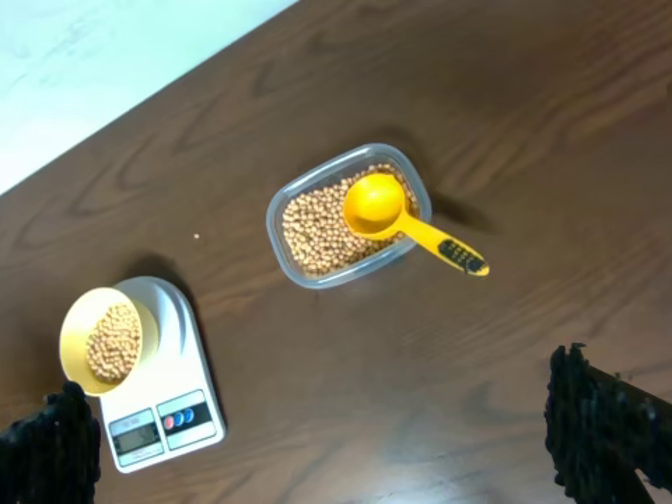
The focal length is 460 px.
Measured from the camera, the spot at (322, 419) is 48.9 cm away.
The spot at (13, 219) sits deeper in the scene than the spot at (167, 468), by 15.6 cm.
The z-distance from the camera to the spot at (18, 94) is 55.5 cm.
The distance between the lens and the spot at (560, 319) is 44.6 cm.
In this photo, of the spot at (636, 382) and the spot at (206, 241), the one closer to the camera is the spot at (636, 382).
The Euclidean distance from the spot at (167, 468) to the spot at (18, 94) measures 50.8 cm.
